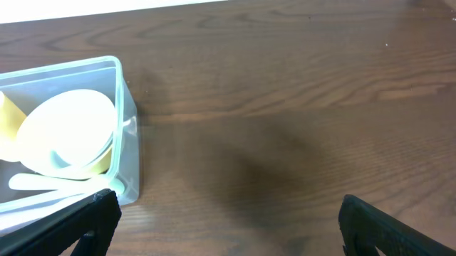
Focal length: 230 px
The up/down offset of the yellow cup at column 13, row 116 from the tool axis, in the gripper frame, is 38 mm down.
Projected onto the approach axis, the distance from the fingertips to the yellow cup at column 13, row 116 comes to 197 mm.
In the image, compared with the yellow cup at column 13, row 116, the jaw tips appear lower.
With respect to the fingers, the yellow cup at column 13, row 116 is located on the left.
